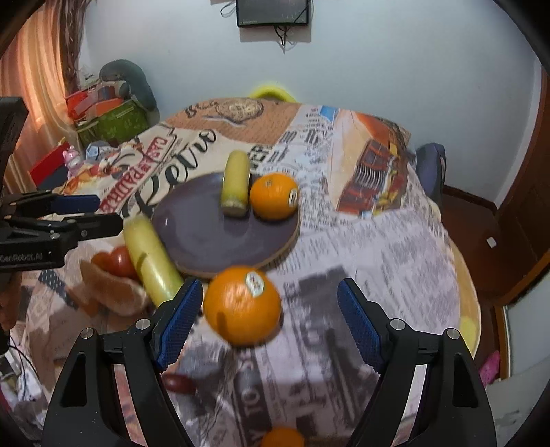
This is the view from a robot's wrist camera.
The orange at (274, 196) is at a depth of 24.9 cm.
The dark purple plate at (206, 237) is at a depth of 25.7 cm.
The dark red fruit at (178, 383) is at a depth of 12.7 cm.
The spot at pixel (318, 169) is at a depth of 35.0 cm.
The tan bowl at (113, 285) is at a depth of 17.2 cm.
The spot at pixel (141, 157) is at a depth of 39.9 cm.
